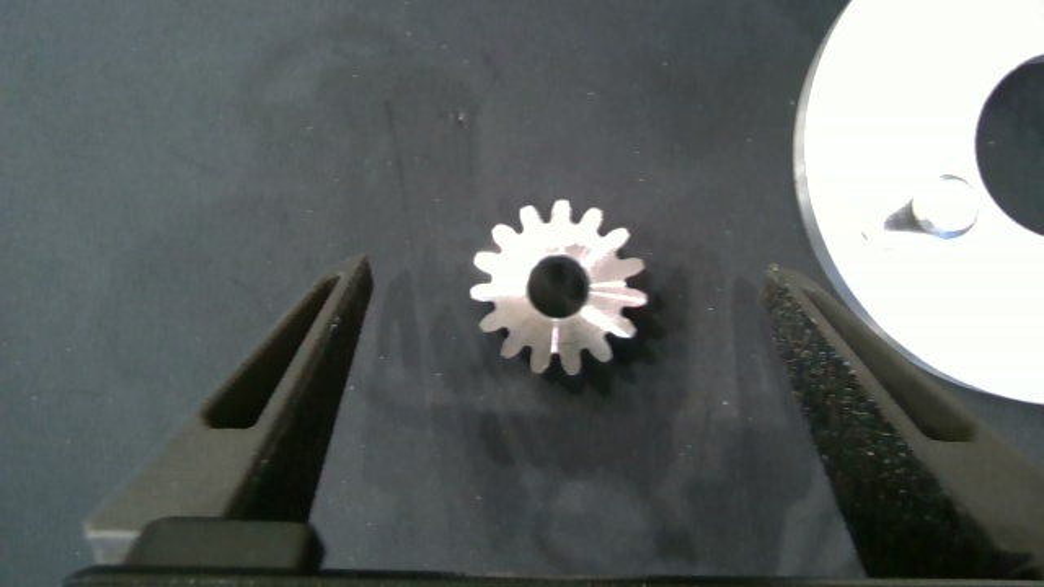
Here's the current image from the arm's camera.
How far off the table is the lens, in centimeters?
Approximately 15.4 cm.
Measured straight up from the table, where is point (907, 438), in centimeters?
Approximately 7.5 cm.
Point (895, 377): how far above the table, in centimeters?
Approximately 6.3 cm.
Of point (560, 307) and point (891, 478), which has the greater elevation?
Point (891, 478).
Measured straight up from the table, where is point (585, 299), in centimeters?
Approximately 2.4 cm.
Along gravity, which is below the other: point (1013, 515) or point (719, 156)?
Point (719, 156).
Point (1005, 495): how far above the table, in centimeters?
Approximately 8.3 cm.
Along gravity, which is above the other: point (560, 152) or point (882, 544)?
Point (882, 544).
